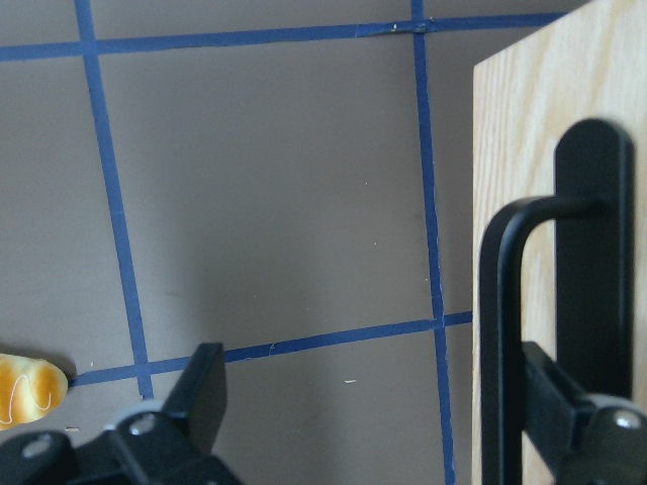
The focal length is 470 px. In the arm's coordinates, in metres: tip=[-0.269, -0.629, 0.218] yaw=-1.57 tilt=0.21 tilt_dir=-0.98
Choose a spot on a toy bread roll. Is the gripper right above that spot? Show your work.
Toy bread roll: at (32, 384)
Going straight down, the gripper lands at: (304, 266)
Error right in the image ~ -0.193 m
Error up in the image ~ -0.072 m
Image right, in the arm's axes = (cos(yaw), sin(yaw)) = (cos(-1.57), sin(-1.57)) = (0.001, -1.000)
Image up, in the arm's axes = (-sin(yaw), cos(yaw)) = (1.000, 0.001)
Move = error right * image right + error up * image up = -0.193 * (0.001, -1.000) + (-0.072) * (1.000, 0.001) = (-0.072, 0.193) m
Target = tip + move = (-0.269, -0.629) + (-0.072, 0.193) = (-0.341, -0.436) m
Length of the move = sqrt((-0.072)**2 + 0.193**2) = 0.206 m
Lined up (within 0.02 m)? 0.206 >= 0.02, so no
